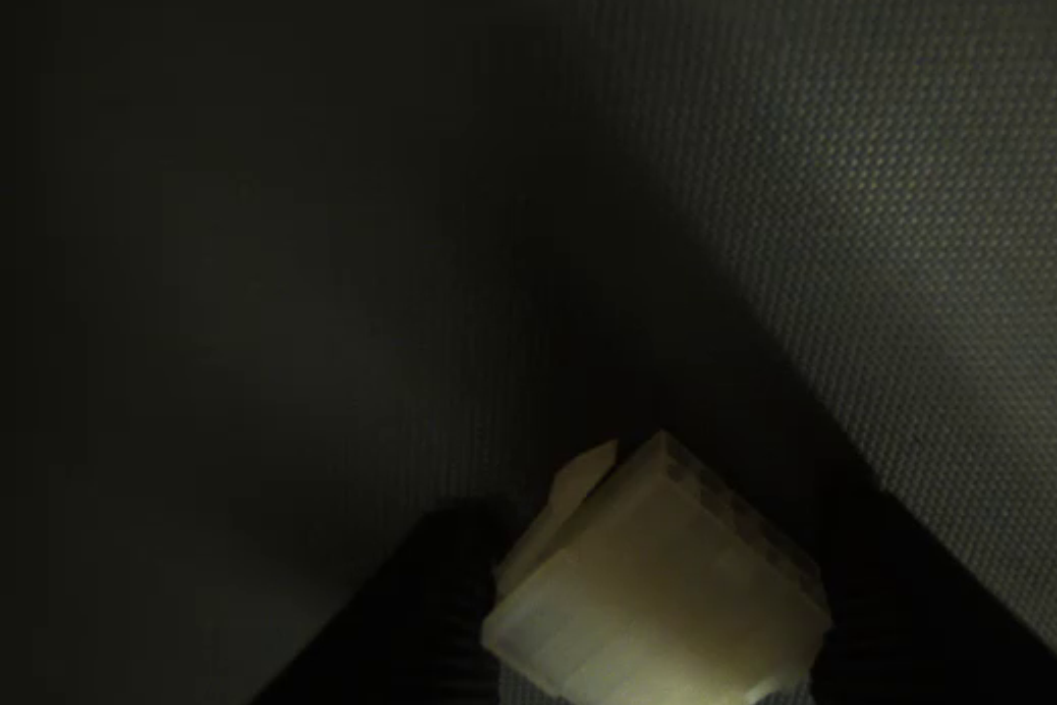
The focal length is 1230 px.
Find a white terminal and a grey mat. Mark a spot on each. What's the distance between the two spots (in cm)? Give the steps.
White terminal: pixel (656, 624), depth ≈ 11.7 cm
Grey mat: pixel (917, 217), depth ≈ 11.8 cm
Difference in the image plane ≈ 4.6 cm
Depth difference = 11.8 − 11.7 = 0.1 cm
Straight-line distance = √(difference in the image plane² + depth difference²) = √(4.6² + 0.1²) = 4.6 cm
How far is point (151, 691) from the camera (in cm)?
13.6
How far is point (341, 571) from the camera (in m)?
0.13
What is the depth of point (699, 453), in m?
0.13
